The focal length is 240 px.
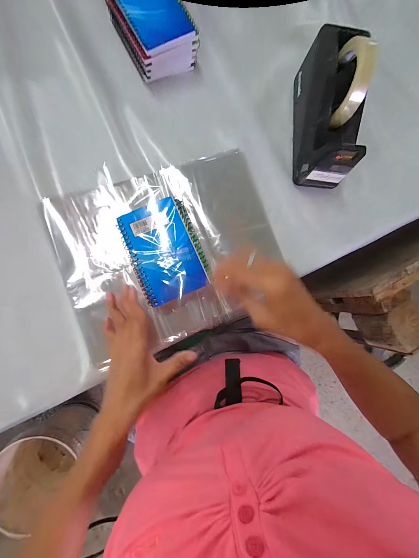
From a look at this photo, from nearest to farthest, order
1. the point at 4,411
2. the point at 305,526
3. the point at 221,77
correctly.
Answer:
the point at 305,526 → the point at 4,411 → the point at 221,77

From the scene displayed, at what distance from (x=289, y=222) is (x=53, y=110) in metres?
0.40

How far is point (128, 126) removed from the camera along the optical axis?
0.37 m

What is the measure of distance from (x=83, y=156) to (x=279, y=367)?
482mm

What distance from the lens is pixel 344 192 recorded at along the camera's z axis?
421 millimetres

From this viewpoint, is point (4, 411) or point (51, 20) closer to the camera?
point (4, 411)

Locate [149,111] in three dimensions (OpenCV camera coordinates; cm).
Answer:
(-9.8, -27.5, 38.6)

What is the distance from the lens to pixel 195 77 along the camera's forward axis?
1.343 feet

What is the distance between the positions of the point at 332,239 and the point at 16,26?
62.4 centimetres

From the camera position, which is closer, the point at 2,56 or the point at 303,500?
the point at 303,500

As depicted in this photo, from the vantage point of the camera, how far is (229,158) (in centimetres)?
39.1

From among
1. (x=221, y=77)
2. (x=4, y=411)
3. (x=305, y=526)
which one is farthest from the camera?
(x=221, y=77)

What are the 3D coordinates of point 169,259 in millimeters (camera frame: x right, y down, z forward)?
(-54, -26, 318)

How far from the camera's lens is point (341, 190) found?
1.379 feet

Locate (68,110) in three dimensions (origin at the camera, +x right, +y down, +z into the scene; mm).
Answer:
(-213, -256, 355)

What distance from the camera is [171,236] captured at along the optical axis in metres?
0.32

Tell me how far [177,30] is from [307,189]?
311mm

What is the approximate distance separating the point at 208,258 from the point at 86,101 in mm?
316

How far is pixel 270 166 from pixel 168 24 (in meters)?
0.25

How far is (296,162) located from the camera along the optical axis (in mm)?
395

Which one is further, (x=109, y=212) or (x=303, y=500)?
(x=109, y=212)

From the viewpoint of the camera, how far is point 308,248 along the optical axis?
0.40m

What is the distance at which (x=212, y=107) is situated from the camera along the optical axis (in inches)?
16.01
